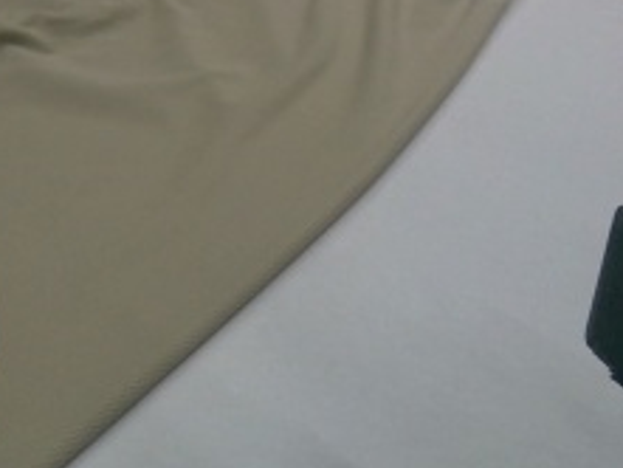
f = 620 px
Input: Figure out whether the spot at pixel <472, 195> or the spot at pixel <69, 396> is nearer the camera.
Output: The spot at pixel <69, 396>.
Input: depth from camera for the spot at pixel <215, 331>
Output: About 0.156 m.
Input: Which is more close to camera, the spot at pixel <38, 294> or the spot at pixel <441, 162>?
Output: The spot at pixel <38, 294>.
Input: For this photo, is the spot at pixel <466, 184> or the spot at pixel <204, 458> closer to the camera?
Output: The spot at pixel <204, 458>.
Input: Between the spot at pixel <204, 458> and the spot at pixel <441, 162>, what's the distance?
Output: About 0.139 m.
